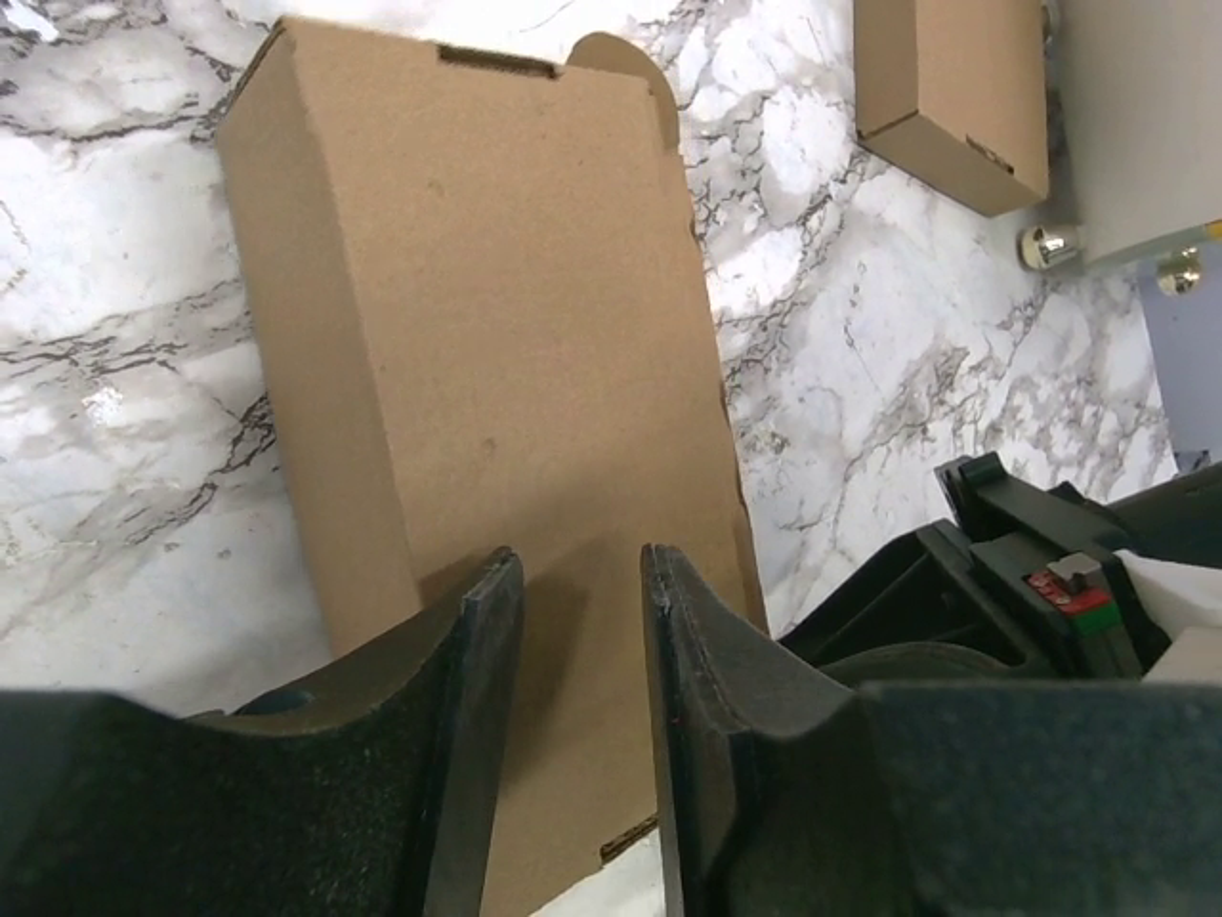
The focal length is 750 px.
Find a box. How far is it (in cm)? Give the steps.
Location: (468, 249)
Edges: (431, 45), (593, 871)
Apparent span = √((593 - 431)² + (871 - 45)²) = 842 px
Actual span ≈ 17.6 cm
Depth = focal length × actual span / apparent span = 750 × 17.6 / 842 = 15.7 cm
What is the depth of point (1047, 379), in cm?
46.1
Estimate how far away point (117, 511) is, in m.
0.157
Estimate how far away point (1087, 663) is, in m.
0.126
